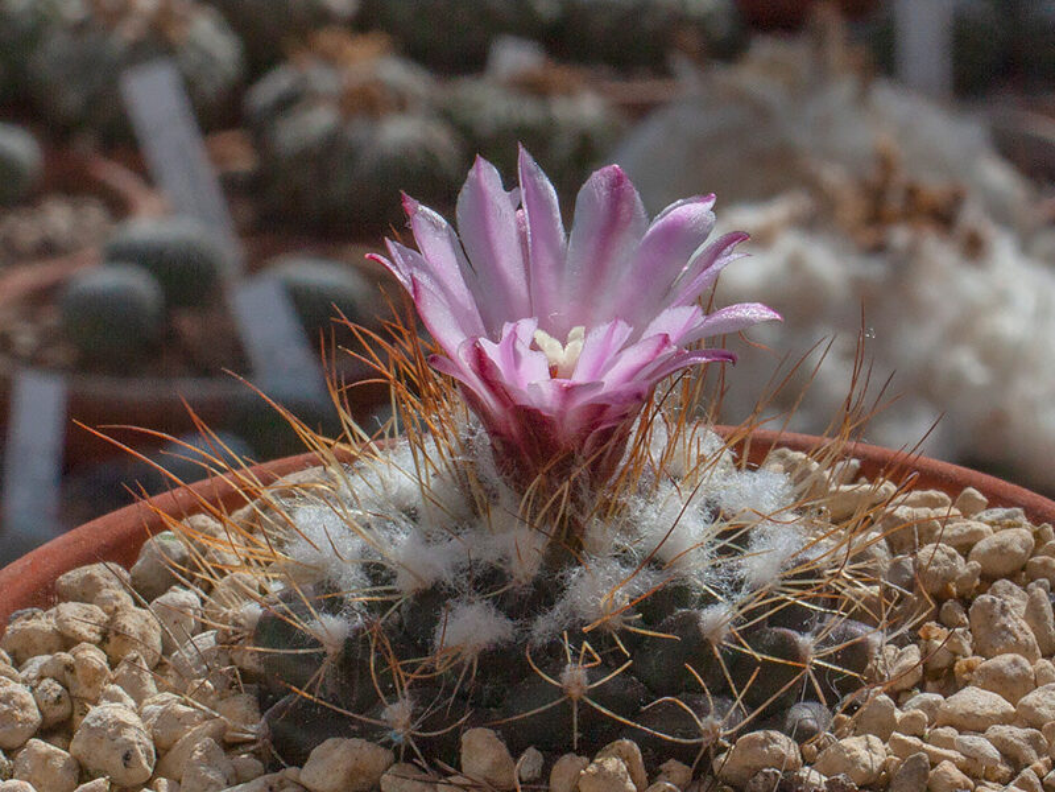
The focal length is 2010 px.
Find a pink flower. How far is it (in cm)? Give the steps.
Pixel: (566, 308)
Edge pixels: (380, 260), (776, 316)
Size in pixels = sqrt((776 - 380)^2 + (316 - 260)^2) = 400 px
Actual size: about 3.1 cm
Distance from the camera = focal length * actual size / size in pixels = 2010 * 3.1 / 400 = 15.6 cm
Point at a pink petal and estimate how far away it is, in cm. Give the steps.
Pixel: (493, 247)
Edge pixels: (476, 159), (497, 335)
Size in pixels = sqrt((497 - 476)^2 + (335 - 159)^2) = 177 px
Actual size: about 1.4 cm
Distance from the camera = focal length * actual size / size in pixels = 2010 * 1.4 / 177 = 15.9 cm
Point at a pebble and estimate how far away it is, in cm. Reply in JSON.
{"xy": [975, 710], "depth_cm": 15.6}
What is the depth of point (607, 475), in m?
0.155
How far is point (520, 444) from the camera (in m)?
0.153
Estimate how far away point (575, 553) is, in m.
0.150
